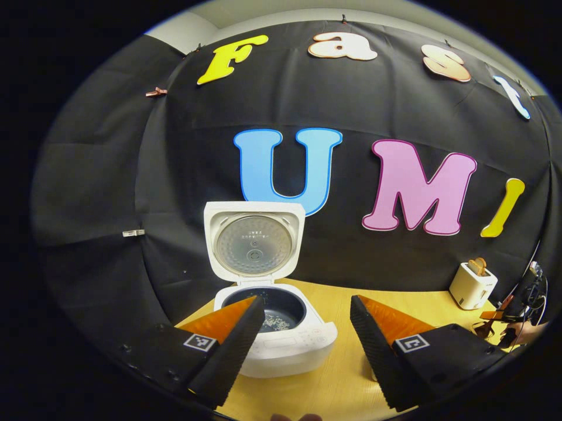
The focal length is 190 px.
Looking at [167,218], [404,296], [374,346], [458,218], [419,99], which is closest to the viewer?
[374,346]

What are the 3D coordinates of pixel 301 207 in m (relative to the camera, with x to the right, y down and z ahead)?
(0.050, -0.009, 0.459)

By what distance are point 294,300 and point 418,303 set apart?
19.65 inches

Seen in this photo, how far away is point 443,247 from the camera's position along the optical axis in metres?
0.445

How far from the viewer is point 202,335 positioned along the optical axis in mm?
77

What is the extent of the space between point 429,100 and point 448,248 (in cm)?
57.0

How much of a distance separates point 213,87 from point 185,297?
41.45 inches

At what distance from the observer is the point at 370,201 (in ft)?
1.612

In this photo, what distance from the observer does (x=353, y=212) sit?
0.521 metres

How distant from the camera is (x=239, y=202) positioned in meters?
0.426

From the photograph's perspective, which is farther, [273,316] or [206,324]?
[273,316]

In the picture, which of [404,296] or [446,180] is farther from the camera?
[404,296]

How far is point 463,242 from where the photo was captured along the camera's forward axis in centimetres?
40.5

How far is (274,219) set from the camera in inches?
17.30

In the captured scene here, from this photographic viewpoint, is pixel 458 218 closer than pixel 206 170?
Yes

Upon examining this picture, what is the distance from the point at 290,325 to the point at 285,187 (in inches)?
18.08

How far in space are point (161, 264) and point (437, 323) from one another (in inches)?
44.44

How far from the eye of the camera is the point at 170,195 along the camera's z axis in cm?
70.4

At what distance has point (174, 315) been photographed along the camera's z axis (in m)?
0.685

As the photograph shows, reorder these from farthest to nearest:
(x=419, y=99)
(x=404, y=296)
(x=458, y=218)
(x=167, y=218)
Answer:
(x=167, y=218), (x=404, y=296), (x=458, y=218), (x=419, y=99)

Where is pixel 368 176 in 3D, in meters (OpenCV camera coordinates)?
(0.241, -0.109, 0.472)

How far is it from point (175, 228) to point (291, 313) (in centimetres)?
61.0

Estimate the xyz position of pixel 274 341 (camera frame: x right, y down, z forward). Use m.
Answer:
(-0.021, 0.249, 0.241)
